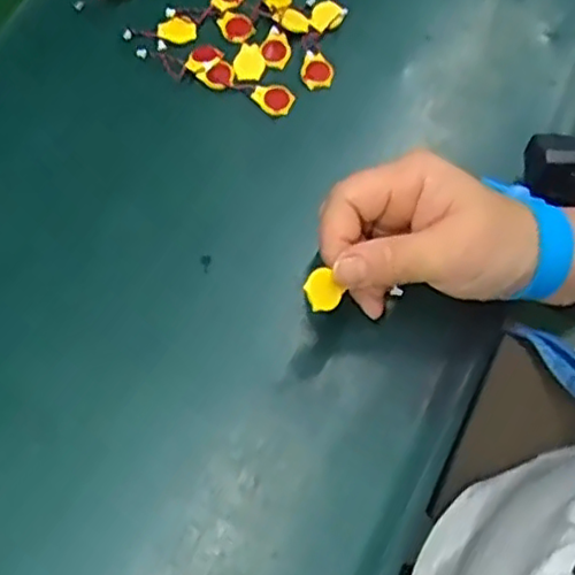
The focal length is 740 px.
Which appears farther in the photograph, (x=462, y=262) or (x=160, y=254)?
(x=160, y=254)

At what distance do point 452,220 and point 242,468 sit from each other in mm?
161

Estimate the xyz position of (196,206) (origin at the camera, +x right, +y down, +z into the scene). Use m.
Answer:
(-0.054, -0.048, 0.432)

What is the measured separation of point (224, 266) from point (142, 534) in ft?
0.486

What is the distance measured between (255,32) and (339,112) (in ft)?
0.254

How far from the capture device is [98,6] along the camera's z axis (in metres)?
0.485

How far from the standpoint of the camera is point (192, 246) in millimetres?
420

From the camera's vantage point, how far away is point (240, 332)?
399mm

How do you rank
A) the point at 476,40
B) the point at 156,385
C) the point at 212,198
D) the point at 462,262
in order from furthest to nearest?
the point at 476,40 > the point at 212,198 > the point at 156,385 > the point at 462,262

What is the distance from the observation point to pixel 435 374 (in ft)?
1.285

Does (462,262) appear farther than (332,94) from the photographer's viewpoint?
No

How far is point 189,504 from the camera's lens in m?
0.368

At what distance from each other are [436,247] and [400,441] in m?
0.105

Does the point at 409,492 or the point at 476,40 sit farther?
the point at 476,40

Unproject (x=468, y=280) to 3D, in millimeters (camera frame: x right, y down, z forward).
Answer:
(87, -4, 356)

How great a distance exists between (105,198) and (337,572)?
240mm

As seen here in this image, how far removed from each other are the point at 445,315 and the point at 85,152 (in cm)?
23.2

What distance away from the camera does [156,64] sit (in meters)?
0.461

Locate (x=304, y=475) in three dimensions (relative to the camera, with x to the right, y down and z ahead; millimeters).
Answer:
(8, 95, 375)

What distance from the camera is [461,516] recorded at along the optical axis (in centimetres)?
54.1

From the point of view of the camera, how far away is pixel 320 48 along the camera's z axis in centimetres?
47.5

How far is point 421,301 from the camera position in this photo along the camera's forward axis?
1.314ft

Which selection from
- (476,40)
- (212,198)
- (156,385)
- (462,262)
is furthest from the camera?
(476,40)
